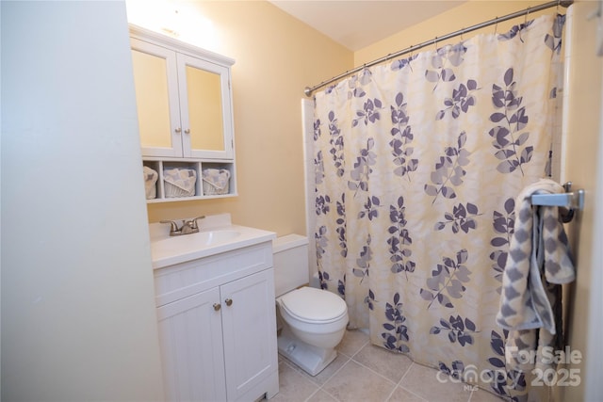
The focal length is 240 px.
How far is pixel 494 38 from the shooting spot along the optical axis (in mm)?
1216

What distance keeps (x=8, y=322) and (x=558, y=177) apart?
2.11 metres

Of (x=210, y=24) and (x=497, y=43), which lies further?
(x=210, y=24)

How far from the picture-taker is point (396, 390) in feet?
4.54

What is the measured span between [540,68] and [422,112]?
510mm

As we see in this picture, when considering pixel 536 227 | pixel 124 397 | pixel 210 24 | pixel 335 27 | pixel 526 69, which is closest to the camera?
pixel 536 227

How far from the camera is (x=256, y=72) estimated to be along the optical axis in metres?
1.72

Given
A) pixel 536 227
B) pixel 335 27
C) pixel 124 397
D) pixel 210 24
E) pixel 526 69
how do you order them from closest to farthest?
pixel 536 227 → pixel 124 397 → pixel 526 69 → pixel 210 24 → pixel 335 27

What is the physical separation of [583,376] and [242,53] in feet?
6.63

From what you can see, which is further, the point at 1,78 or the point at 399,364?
the point at 399,364

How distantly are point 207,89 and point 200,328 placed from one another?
4.12 feet

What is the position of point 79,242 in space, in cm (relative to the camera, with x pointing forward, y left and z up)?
(72, 67, -13)

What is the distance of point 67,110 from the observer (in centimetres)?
69

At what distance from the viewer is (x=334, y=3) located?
175 centimetres

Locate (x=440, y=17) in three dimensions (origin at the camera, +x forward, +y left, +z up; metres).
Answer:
(1.89, -1.10, 1.45)

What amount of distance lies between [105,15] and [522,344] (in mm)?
1500

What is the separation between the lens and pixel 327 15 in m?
1.88

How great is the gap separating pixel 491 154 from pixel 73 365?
1.93 meters

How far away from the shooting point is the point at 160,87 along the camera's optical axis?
1.22 meters

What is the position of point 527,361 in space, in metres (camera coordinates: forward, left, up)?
(0.62, -0.58, -0.42)

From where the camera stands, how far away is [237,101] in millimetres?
1632

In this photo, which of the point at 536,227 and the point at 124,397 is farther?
the point at 124,397

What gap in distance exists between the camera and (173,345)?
3.24 feet
